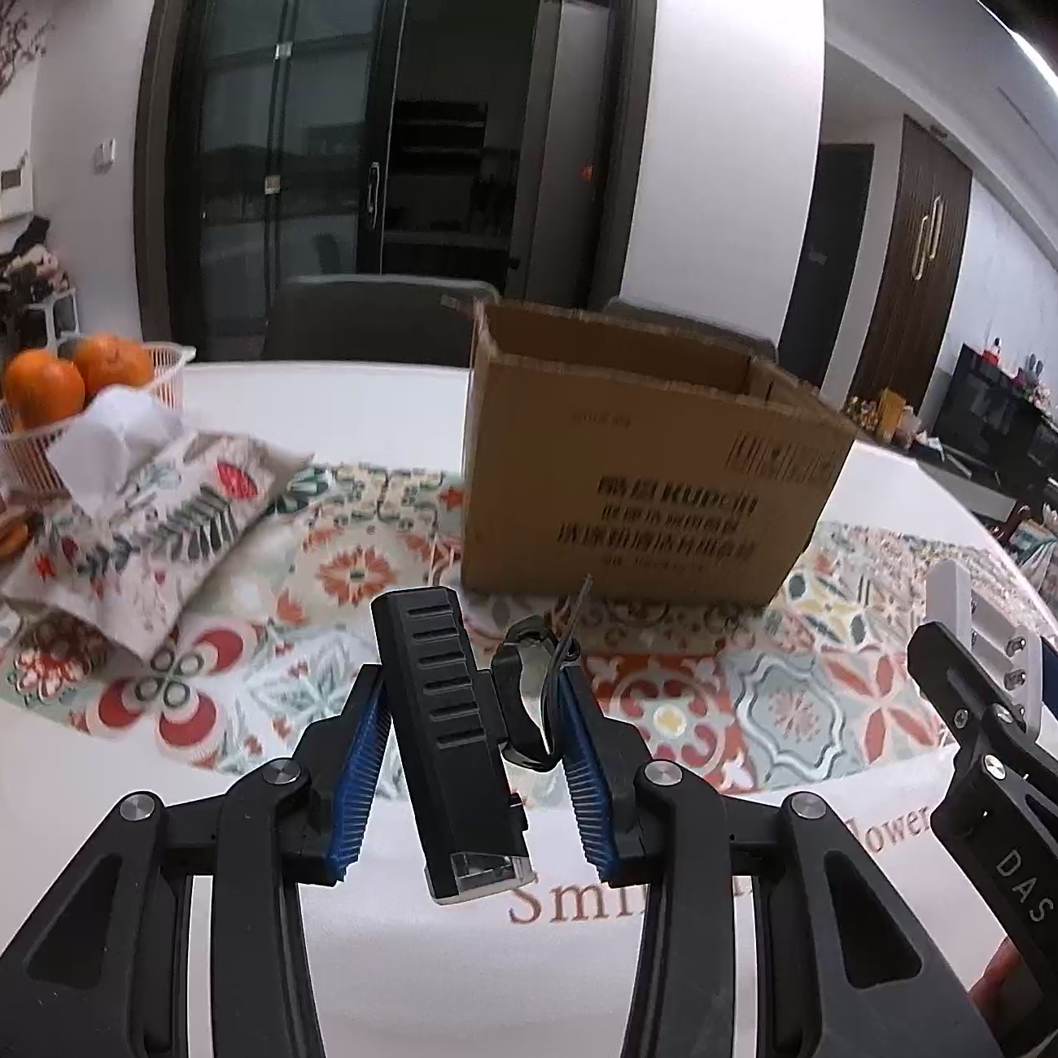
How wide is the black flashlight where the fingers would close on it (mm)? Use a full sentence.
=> Edge to edge, the black flashlight spans 21 mm.
